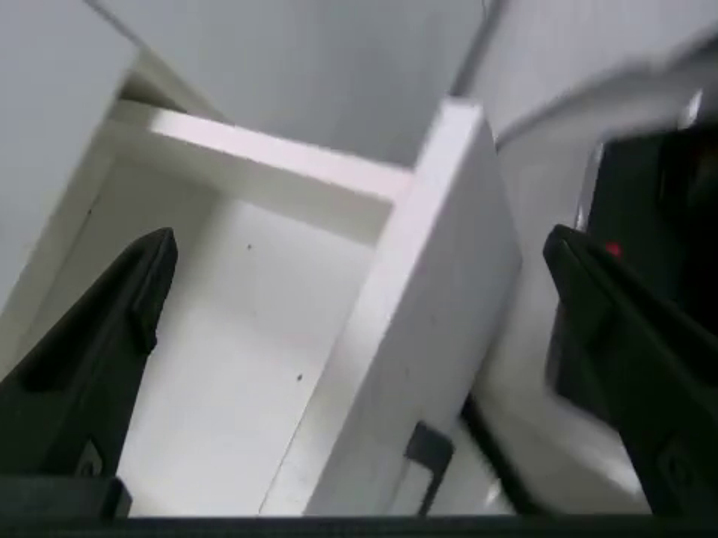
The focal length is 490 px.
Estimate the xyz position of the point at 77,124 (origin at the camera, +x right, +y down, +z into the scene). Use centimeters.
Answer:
(-15.9, -8.1, 26.7)

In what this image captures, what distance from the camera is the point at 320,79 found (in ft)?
1.411

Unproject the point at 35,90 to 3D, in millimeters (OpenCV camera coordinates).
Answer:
(-169, -93, 245)

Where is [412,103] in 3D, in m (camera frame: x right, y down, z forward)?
(0.060, -0.192, 0.577)

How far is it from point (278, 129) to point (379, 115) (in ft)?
0.514

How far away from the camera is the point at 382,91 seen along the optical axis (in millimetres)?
518

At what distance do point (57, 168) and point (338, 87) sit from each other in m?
0.265

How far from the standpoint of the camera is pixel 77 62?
10.15 inches

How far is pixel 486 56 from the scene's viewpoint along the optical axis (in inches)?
31.62

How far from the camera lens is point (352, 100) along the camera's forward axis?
1.565 feet

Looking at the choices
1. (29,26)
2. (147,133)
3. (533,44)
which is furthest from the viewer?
(533,44)

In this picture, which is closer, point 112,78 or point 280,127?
point 112,78

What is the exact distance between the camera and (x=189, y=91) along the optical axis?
0.322 m

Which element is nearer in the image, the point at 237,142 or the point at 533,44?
the point at 237,142

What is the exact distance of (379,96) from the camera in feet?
1.688

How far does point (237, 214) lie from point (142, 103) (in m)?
0.112

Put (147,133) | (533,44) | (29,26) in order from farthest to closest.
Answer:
(533,44) > (147,133) > (29,26)

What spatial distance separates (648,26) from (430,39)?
379 mm

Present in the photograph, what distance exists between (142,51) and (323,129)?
19.2cm

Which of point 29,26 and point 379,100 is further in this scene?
point 379,100

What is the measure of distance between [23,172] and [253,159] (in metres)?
0.123

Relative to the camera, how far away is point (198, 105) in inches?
13.02

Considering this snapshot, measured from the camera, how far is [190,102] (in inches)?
12.82
